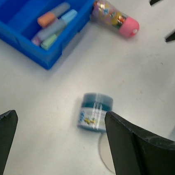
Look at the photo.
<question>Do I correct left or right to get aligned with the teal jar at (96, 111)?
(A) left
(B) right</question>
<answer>(B) right</answer>
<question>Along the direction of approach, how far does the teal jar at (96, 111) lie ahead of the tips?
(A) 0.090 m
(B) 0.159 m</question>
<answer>(A) 0.090 m</answer>
